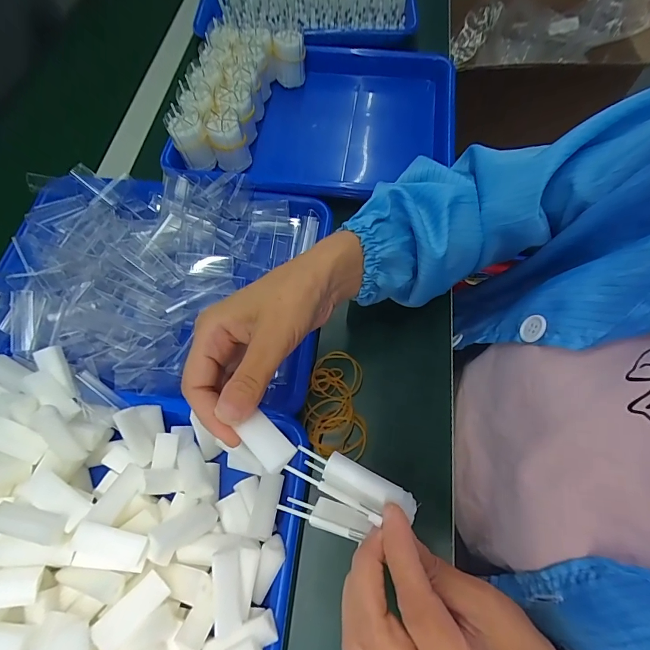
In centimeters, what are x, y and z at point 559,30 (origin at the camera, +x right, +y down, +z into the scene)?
(59.6, -75.0, 96.9)

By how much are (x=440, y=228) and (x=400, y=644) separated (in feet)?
0.83

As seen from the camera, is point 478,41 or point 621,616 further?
point 478,41

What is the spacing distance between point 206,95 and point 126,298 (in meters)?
0.25

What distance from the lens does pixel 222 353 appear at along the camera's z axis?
23.4cm

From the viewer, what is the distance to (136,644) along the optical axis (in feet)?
0.77

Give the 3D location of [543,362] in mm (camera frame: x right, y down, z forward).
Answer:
(145, 25, 253)

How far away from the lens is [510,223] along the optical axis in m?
0.29

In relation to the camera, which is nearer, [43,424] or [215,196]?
[43,424]

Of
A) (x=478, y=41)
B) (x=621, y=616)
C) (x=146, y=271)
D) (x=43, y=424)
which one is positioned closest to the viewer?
(x=621, y=616)

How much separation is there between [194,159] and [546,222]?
37.7cm

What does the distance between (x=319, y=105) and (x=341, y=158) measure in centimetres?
11.1

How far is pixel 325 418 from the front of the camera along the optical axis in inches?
13.42

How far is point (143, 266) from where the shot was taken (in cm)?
35.8

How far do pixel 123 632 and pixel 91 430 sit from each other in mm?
138

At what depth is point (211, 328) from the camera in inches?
8.95

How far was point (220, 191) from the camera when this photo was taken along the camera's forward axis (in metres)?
0.42

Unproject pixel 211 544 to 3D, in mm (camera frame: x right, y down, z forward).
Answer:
(-82, 159, 275)

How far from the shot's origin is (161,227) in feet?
1.23

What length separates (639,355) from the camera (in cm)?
20.7

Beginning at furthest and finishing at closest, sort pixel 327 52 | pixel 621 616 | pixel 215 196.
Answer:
pixel 327 52 > pixel 215 196 > pixel 621 616

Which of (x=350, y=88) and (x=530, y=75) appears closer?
(x=350, y=88)

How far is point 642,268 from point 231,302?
234mm
